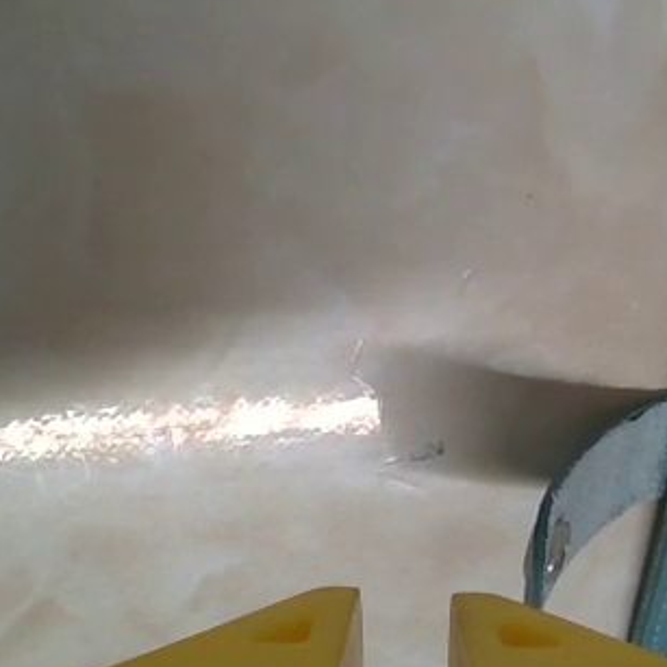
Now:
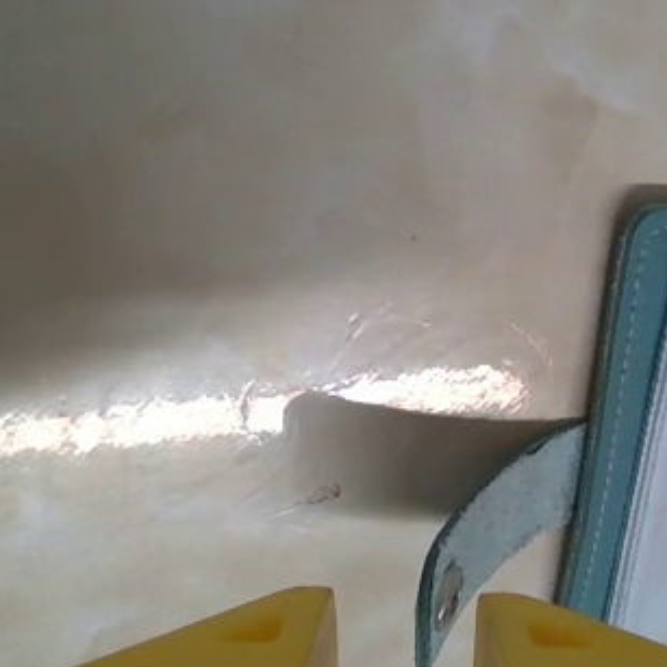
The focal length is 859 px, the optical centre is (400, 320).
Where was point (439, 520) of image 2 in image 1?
[540, 482]
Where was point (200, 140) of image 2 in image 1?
[334, 87]
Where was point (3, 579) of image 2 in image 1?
[119, 518]
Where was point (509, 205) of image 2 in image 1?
[622, 168]
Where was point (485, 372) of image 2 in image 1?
[591, 336]
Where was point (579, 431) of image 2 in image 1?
out of view
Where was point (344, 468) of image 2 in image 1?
[448, 426]
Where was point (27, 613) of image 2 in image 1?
[139, 555]
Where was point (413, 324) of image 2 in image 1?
[524, 284]
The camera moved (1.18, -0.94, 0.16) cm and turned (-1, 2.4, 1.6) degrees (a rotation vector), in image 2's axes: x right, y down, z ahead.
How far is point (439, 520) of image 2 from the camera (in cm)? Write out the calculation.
In image 1: (540, 482)
Lens distortion: small
Corrected for the turn = (540, 482) rotated by (1, -2.4, -1.6) degrees = (507, 462)
Shift in x = 507 - 439 = 68 px
Pixels from centre = 507 - 400 = 107 px
Depth = (focal length · move right - pixels from centre · move ahead) / shift = (859 · 1.18 - 107 · 0.16) / 68 = (1013.62 - 17.12) / 68 = 996.5 / 68 = 14.7 cm
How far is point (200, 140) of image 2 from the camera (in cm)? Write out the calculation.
In image 1: (334, 87)
Lens distortion: small
Corrected for the turn = (334, 87) rotated by (1, -2.4, -1.6) degrees = (290, 72)
Shift in x = 290 - 200 = 90 px
Pixels from centre = 290 - 400 = -110 px
Depth = (focal length · move right - pixels from centre · move ahead) / shift = (859 · 1.18 - (-110) · 0.16) / 90 = (1013.62 - (-17.6)) / 90 = 1031.22 / 90 = 11.5 cm
